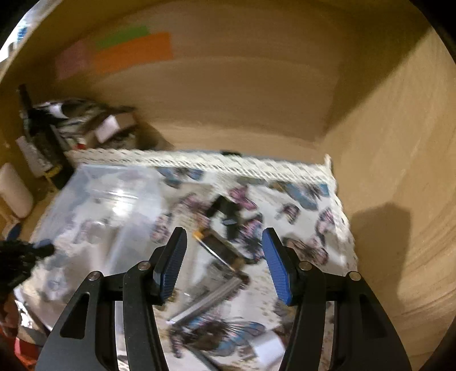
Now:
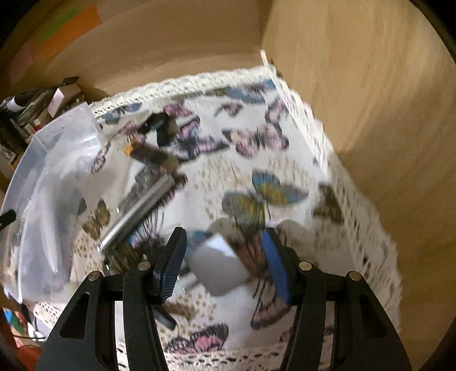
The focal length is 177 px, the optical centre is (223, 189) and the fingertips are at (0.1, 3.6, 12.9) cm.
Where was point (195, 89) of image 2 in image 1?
[259, 176]
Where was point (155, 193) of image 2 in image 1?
[225, 290]
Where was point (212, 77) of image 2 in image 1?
[276, 166]
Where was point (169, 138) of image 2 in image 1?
[235, 233]
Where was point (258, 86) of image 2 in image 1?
[315, 189]
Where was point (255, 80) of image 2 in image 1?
[313, 181]
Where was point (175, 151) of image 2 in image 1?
[240, 249]
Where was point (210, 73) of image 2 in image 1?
[275, 162]
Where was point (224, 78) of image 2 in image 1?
[286, 171]
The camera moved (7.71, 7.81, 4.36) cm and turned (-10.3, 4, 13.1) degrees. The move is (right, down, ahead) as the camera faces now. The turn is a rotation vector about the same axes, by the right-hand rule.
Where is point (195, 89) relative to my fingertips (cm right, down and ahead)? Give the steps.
Match in image 1: (259, 176)
Lens distortion: too large to triangulate
Depth by eye: about 26.3 cm
Right of the camera: about -4.7 cm
Down from the camera: about -16.9 cm
From the fingertips = (right, down, depth) - fingertips = (-4.7, -16.9, 26.3) - (0.1, 3.6, 12.9) = (-4.8, -20.5, 13.4) cm
Would closing now pinch that exact spot? no
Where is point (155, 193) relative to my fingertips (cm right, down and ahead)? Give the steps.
Match in image 1: (225, 290)
Lens distortion: too large to triangulate
Depth by eye: about 15.9 cm
Right of the camera: about -6.5 cm
Down from the camera: about 0.4 cm
From the fingertips = (right, down, depth) - fingertips = (-6.5, 0.4, 15.9) - (0.1, 3.6, 12.9) = (-6.6, -3.2, 3.0) cm
Would closing now pinch that exact spot? no
